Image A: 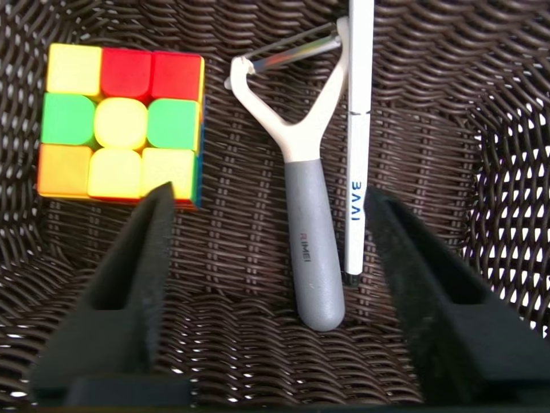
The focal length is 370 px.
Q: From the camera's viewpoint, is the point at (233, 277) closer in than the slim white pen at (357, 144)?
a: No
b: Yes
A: a
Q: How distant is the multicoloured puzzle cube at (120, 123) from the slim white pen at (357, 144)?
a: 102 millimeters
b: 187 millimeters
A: a
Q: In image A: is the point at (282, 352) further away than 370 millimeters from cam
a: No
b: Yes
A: a
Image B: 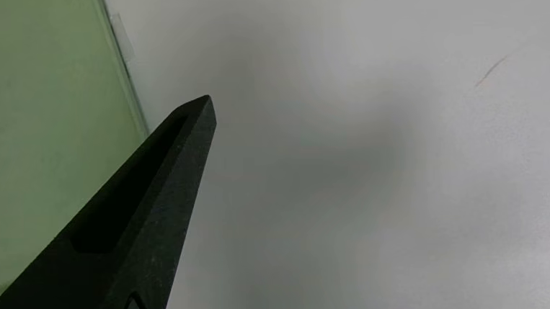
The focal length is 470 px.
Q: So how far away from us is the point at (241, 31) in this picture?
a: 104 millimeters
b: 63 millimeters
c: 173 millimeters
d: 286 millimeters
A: d
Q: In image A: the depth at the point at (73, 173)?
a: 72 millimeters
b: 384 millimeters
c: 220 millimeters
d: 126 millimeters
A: d
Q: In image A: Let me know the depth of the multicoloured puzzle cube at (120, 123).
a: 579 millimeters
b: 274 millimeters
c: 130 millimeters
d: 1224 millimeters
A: c
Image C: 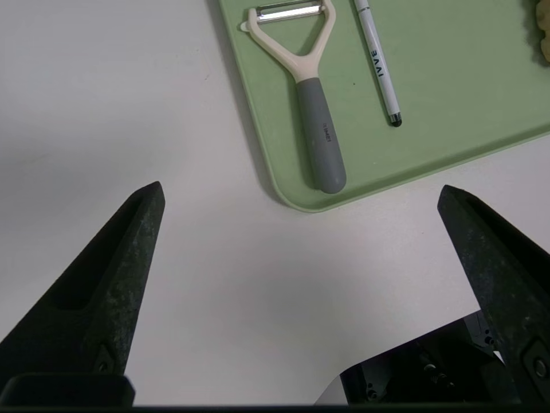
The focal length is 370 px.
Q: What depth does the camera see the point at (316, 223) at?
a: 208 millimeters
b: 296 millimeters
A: b
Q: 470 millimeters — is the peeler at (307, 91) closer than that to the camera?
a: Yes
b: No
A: a
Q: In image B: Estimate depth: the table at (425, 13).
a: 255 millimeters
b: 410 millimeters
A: a
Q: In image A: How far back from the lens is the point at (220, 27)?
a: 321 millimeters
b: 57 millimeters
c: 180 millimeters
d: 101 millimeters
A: c
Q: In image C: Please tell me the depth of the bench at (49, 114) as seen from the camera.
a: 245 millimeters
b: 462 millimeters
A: a
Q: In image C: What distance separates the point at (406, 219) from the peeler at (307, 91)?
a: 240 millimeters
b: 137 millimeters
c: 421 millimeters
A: b
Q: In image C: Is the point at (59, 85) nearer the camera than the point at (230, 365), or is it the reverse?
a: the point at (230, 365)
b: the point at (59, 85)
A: b
